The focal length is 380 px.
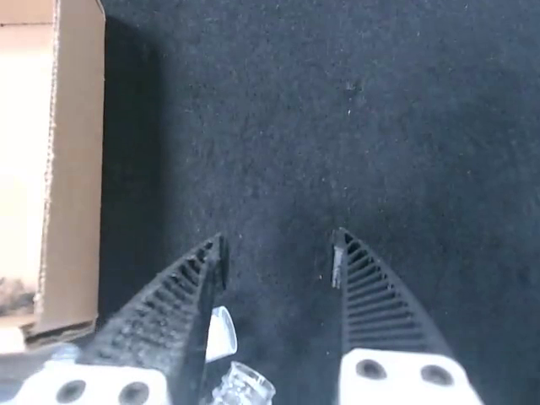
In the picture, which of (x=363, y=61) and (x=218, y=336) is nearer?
(x=218, y=336)

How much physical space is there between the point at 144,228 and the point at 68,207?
3.4cm

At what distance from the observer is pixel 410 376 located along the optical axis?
0.076m

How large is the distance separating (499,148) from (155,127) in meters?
0.167

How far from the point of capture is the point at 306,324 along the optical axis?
0.547 feet

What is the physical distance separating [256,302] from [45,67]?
15.5 cm

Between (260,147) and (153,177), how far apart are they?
0.053m

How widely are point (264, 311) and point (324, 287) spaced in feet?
0.094

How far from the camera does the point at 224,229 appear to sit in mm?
176

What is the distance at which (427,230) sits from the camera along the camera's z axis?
6.96 inches

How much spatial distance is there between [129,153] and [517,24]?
0.212 m

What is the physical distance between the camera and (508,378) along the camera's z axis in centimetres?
16.1

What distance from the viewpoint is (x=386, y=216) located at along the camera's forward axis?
0.178 metres

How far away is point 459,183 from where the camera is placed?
18.2 cm

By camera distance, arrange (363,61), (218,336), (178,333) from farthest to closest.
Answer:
(363,61) > (218,336) > (178,333)

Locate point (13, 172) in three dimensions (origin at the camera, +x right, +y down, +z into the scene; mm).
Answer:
(-118, -12, 180)

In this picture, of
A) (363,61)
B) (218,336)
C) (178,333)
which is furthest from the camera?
(363,61)

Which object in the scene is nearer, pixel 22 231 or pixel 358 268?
pixel 358 268

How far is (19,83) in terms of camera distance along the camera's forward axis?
0.622ft

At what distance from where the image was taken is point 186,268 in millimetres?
114

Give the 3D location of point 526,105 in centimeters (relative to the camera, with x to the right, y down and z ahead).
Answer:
(13.0, -4.7, 19.1)

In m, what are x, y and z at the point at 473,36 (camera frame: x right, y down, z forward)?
(0.109, -0.084, 0.201)

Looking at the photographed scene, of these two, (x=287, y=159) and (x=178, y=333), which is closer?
(x=178, y=333)
